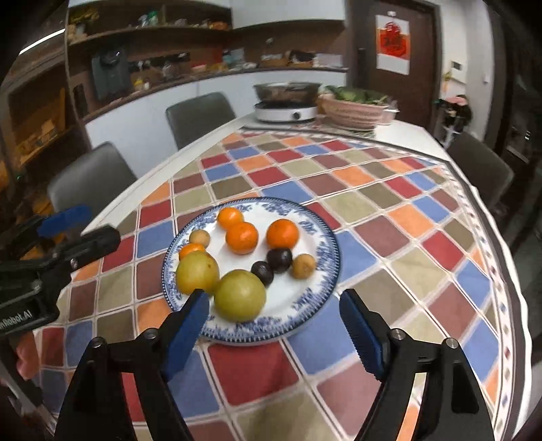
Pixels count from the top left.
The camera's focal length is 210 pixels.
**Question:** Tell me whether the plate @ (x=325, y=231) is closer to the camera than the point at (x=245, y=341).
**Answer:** Nope

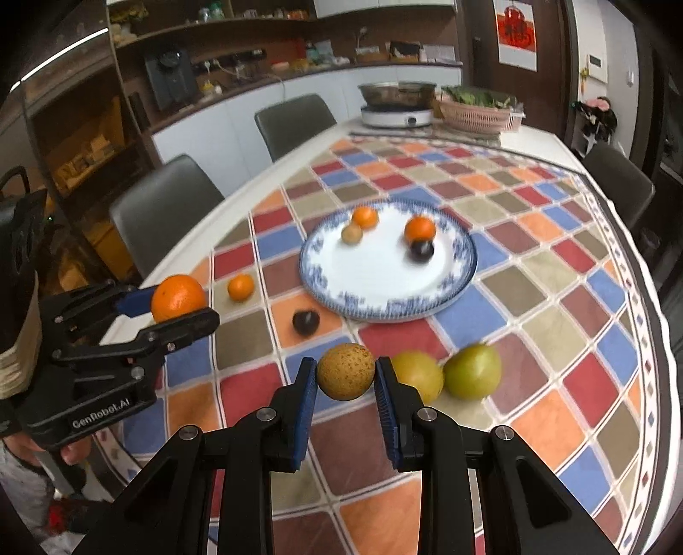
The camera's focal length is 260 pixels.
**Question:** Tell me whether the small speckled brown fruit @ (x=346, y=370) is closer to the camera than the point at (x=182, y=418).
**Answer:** Yep

